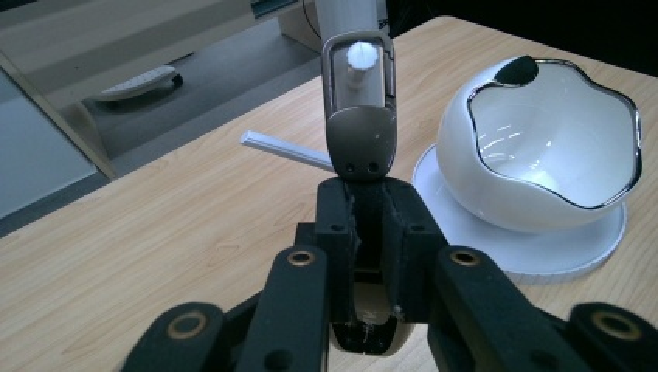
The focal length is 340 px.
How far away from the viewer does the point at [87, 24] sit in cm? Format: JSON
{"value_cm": 105.4}

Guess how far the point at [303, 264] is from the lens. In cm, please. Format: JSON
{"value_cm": 7.1}

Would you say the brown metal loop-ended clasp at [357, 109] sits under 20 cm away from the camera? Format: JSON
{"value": true}

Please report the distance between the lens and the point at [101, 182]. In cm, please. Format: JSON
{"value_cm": 126.2}

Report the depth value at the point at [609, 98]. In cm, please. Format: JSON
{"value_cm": 24.4}

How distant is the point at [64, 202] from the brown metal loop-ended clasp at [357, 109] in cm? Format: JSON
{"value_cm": 147.5}

